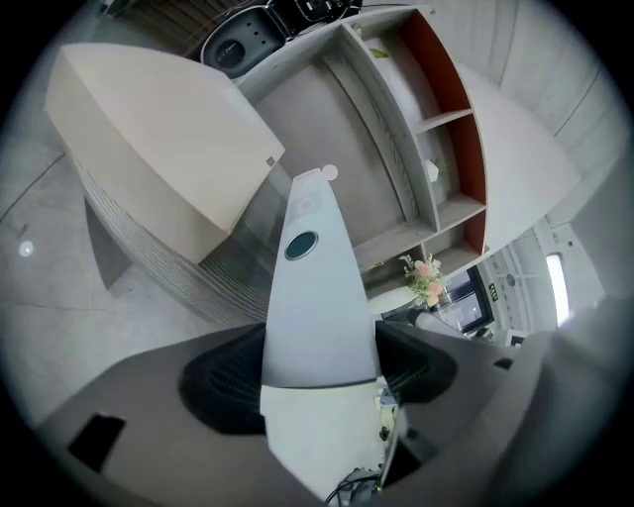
**What distance separates the point at <422, 235> from the camera, in centimetres?**
43.4cm or so.

**Is the point at <212, 146> located more distant from the camera compared to the point at <376, 232>? (yes/no)**
No

**What's the straight distance from the point at <442, 177> over to the point at <422, 235>, in centimetres?**
Roughly 23.8cm in a straight line.

**Along the viewing direction, how far away is the point at <203, 191>, in centimetres?**
The camera is 7.9cm from the point at <203, 191>.

